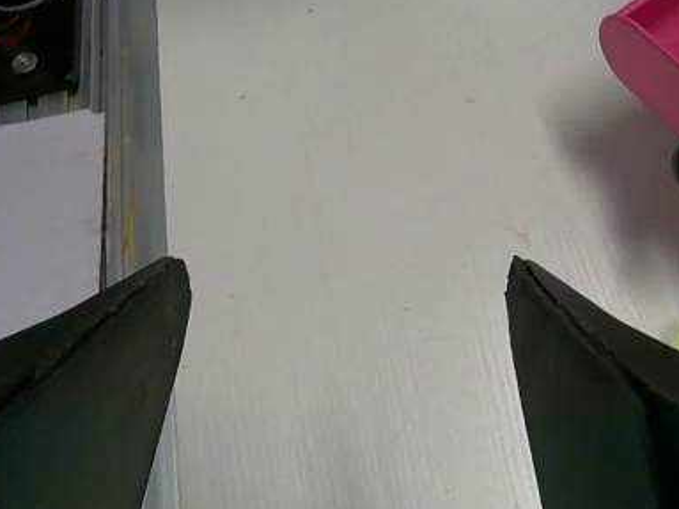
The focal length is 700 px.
How far back from the lens is the spot at (x=575, y=279), in centimeters? Leave out the unit.
Answer:
37.8
I need the depth offset of the spot at (x=22, y=286) relative to the spot at (x=286, y=499), please. [centimeters] Leave out the unit.
Answer:
7.2
What's the distance from my viewpoint to the spot at (x=325, y=396), in centimeters? Leave out the unit.
Answer:
37.6
the spot at (x=541, y=332) vs the spot at (x=57, y=245), which is further away
Answer:
spot at (x=57, y=245)
In this image, is the spot at (x=647, y=114) over 24 centimeters away from the camera? (yes/no)
Answer:
Yes
Report the point-to-point distance between the spot at (x=57, y=245) and the spot at (x=647, y=114). [centimeters] Leave out the unit.
Answer:
37.4
